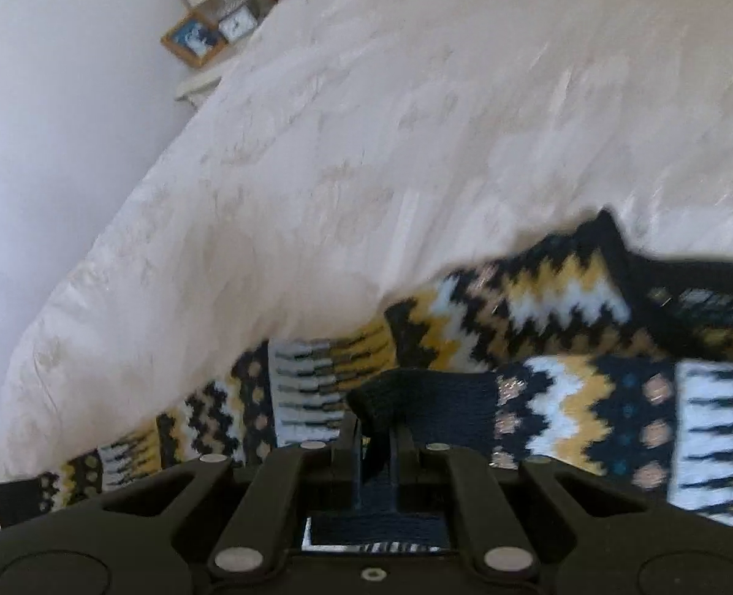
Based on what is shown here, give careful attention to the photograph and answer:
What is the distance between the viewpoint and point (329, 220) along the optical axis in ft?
1.25

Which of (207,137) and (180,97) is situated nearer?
(207,137)

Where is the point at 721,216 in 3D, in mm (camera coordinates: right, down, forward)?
(208, -52, 206)

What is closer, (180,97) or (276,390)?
(276,390)

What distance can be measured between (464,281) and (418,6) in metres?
0.46

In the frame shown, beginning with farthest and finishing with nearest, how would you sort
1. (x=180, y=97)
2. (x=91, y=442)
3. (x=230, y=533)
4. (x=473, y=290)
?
(x=180, y=97) > (x=91, y=442) > (x=473, y=290) > (x=230, y=533)

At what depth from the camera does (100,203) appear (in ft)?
3.56

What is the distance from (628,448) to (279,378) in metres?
0.19

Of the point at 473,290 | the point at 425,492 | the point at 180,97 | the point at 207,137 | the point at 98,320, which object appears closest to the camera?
the point at 425,492

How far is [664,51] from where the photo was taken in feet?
0.93

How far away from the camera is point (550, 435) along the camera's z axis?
0.17 meters

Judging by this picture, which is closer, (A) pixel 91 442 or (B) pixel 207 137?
(A) pixel 91 442

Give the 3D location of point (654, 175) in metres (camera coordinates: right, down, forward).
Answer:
(0.184, -0.082, 0.243)

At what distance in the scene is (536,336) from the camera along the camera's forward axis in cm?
21.7

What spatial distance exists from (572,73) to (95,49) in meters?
1.19

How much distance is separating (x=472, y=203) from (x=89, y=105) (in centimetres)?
114.4

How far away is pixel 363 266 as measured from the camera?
0.33 m

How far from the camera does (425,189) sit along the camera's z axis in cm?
34.5

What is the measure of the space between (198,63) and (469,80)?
105.9 cm

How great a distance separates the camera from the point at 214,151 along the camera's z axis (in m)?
0.54

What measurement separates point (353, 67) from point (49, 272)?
3.225 feet

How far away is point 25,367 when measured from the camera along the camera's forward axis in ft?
1.30

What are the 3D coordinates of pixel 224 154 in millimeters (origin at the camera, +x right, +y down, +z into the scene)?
(-176, -178, 525)
